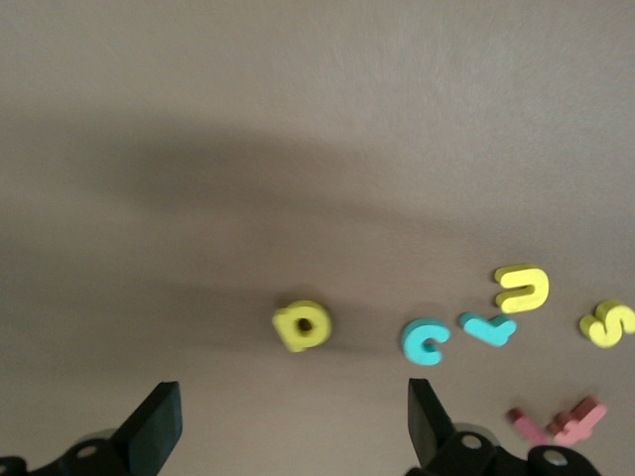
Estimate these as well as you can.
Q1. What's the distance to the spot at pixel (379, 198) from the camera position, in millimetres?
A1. 185 mm

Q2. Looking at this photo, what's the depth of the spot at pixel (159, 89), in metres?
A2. 0.170 m

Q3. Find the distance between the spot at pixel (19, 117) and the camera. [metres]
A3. 0.173 m

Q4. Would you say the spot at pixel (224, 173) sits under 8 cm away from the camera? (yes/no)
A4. no

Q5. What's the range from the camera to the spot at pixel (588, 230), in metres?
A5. 0.190 m

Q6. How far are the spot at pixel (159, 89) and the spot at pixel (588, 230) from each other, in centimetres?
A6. 21.6 cm

